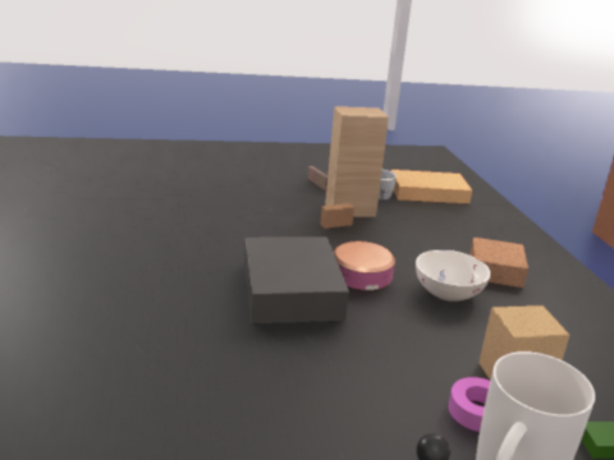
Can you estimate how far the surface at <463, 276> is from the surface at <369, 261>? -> 13.9 centimetres
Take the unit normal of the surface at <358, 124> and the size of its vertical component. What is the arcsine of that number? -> 0°
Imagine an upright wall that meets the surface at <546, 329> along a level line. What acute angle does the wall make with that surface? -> 89°
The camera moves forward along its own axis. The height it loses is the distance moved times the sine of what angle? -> 25°
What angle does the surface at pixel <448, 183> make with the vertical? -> 89°
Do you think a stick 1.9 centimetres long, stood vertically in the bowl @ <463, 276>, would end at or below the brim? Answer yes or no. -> Yes
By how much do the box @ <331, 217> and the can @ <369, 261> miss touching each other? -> 11.4 centimetres
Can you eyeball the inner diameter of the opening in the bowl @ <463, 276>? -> 9.5 centimetres
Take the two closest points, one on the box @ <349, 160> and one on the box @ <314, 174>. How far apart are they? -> 6.4 centimetres
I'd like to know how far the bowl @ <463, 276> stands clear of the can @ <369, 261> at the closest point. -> 2.9 centimetres
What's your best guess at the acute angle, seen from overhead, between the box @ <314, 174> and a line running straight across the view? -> 60°
